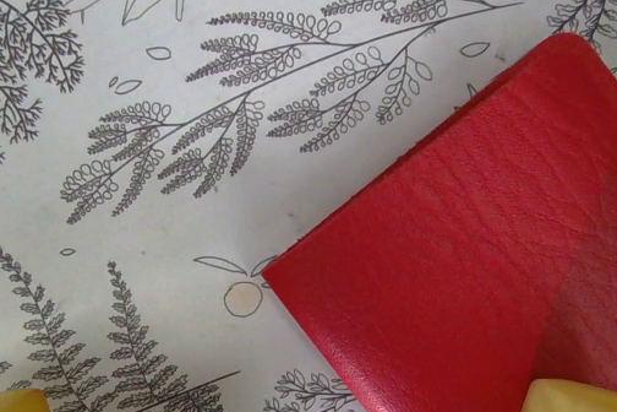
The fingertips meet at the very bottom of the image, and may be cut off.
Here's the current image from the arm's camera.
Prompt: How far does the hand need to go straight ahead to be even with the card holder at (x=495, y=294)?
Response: 0.7 centimeters.

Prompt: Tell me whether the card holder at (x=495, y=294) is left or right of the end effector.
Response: Right.

